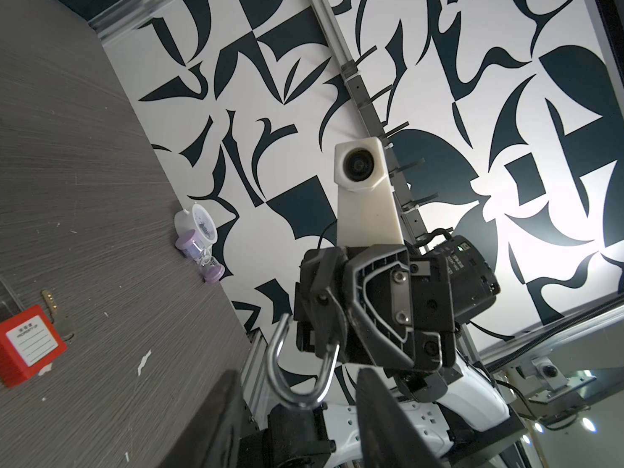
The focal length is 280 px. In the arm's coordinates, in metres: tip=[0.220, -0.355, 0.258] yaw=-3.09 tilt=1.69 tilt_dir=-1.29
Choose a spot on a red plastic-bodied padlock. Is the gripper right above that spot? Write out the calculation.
Red plastic-bodied padlock: at (22, 345)
Spot straight below the gripper: below the image
Gap right in the image ≈ -0.044 m
Gap up in the image ≈ 0.121 m
Image right, in the arm's axes = (cos(yaw), sin(yaw)) = (cos(-3.09), sin(-3.09)) = (-0.999, -0.052)
Image up, in the arm's axes = (-sin(yaw), cos(yaw)) = (0.052, -0.999)
Move = gap right × image right + gap up × image up = -0.044 × (-0.999, -0.052) + 0.121 × (0.052, -0.999) = (0.050, -0.119) m
New position = tip + move = (0.220, -0.355) + (0.050, -0.119) = (0.270, -0.474) m
Distance to move = √(0.050² + (-0.119)²) = 0.129 m
Lined up (within 0.02 m)? 0.129 ≥ 0.02, so no
